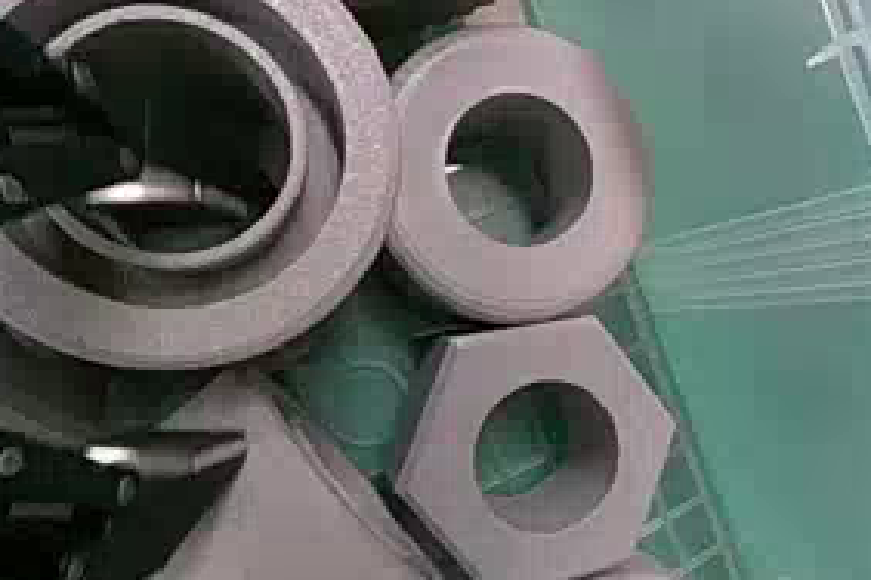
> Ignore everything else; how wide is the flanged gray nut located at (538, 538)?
86 millimetres
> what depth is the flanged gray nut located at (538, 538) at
218 millimetres
